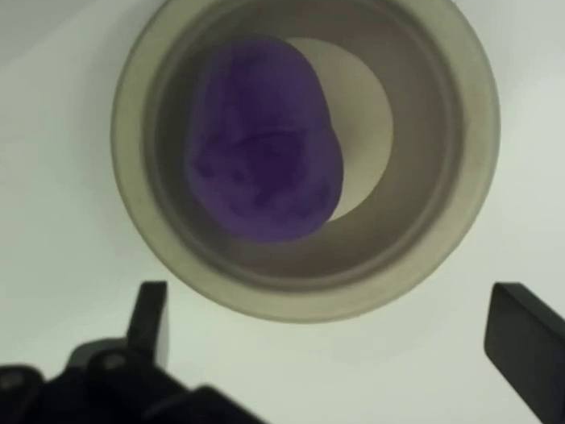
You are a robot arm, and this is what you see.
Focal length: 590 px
Query: What depth would a depth sensor at the camera report for point (510,87)?
Result: That's 0.278 m.
Query: quick check: the bowl at (132,130) or point (248,423) closer to cam?
Result: Point (248,423) is in front.
Query: Find the depth of point (366,398).
Result: 0.318 m, roughly.
Query: Please tell me the depth of point (31,244) as seen from the camera.
Result: 0.298 m or so.
Query: As seen in the photo, which lies farther from the camera: point (255,288) or point (488,342)?
Result: I'd go with point (255,288).
Query: What distance is point (309,320) from the camera at?
Result: The camera is 0.268 m from point (309,320).
